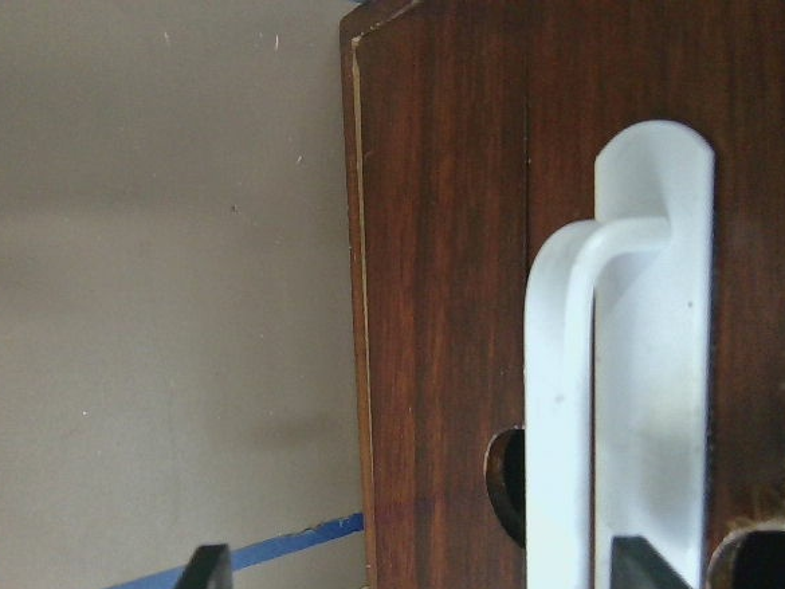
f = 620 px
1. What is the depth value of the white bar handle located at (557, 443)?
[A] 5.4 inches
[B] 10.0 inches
A
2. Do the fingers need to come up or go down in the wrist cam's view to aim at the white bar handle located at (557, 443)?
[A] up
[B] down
A
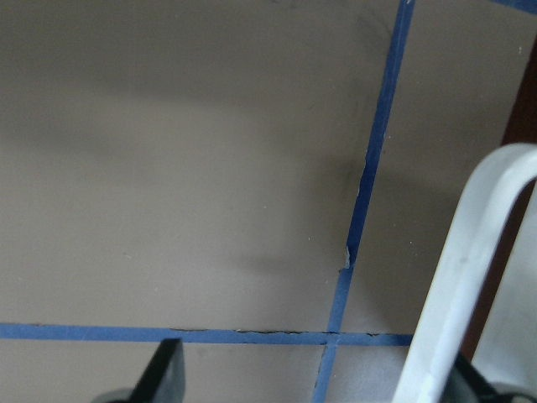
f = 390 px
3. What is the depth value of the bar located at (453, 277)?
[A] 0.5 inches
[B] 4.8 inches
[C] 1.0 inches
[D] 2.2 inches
B
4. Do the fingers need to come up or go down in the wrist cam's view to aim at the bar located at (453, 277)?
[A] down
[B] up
B
